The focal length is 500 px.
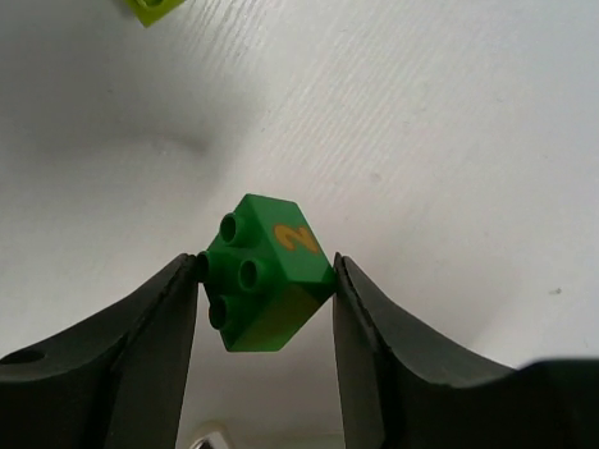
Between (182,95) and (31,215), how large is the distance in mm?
74

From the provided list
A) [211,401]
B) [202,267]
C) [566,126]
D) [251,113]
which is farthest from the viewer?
[211,401]

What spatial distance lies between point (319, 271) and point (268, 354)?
0.502ft

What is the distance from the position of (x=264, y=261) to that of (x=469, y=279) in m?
0.20

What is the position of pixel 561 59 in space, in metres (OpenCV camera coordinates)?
(0.121, -0.077, 0.232)

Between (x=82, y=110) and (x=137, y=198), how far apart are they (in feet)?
0.13

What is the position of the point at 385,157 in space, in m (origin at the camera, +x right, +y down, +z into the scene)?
(0.039, -0.030, 0.229)

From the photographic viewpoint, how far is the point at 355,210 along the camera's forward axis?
239 mm

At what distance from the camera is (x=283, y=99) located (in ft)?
0.65

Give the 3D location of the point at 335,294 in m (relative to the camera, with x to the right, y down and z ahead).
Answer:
(0.010, 0.020, 0.141)

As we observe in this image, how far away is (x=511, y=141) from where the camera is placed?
0.25 m

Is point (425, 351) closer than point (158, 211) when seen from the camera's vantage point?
Yes

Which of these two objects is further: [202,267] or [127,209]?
[127,209]

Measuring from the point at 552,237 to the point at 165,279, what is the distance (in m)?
0.26

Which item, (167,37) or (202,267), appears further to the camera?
(167,37)

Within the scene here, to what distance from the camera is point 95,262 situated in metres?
0.21

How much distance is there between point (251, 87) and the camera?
19.0 centimetres

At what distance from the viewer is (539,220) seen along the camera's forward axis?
287 mm

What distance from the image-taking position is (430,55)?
20.8 centimetres

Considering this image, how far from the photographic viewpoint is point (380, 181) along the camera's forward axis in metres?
0.23

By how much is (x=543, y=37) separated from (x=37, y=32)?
205 millimetres

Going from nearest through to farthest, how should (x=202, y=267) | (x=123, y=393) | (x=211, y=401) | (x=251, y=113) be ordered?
(x=123, y=393) → (x=202, y=267) → (x=251, y=113) → (x=211, y=401)

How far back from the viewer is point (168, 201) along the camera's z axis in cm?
20.4
